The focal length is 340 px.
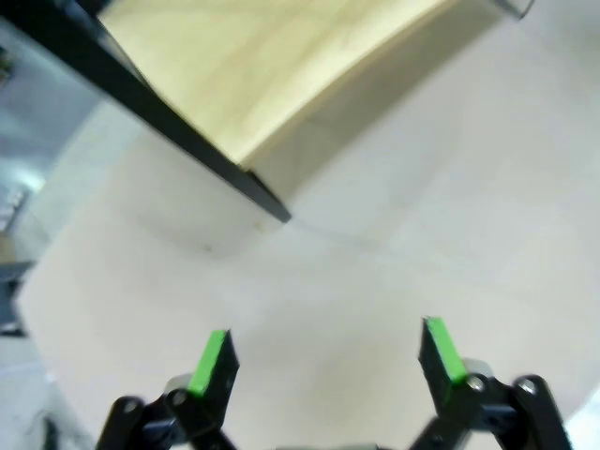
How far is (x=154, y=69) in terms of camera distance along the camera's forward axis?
7.33 inches

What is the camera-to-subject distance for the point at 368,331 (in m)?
0.308

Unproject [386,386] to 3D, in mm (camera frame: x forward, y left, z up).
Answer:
(300, -80, -151)

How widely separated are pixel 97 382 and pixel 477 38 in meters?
0.623

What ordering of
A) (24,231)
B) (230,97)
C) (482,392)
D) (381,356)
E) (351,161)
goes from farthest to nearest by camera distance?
(24,231) → (351,161) → (381,356) → (230,97) → (482,392)

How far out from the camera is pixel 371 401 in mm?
300

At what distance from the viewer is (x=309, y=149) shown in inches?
13.16

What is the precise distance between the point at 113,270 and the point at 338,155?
0.283 metres

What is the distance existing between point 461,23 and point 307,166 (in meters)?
0.263

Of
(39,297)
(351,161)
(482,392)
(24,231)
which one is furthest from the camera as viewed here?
(24,231)

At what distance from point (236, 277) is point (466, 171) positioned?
0.826ft

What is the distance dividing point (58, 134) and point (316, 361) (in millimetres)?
1952

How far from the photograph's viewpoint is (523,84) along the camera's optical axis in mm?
308

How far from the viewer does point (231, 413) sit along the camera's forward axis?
317 mm

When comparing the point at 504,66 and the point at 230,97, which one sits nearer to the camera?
the point at 230,97

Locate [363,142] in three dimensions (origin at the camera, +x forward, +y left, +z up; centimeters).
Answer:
(32.7, -5.9, 8.7)

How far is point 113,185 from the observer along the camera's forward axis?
36.6cm

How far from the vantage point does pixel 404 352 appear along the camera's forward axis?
0.301m

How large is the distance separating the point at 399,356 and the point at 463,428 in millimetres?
242

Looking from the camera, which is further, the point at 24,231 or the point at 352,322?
the point at 24,231

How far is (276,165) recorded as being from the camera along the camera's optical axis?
1.108 ft

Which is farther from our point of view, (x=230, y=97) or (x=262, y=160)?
(x=262, y=160)

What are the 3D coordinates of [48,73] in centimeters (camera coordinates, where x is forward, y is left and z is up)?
(142.3, 148.6, 91.4)
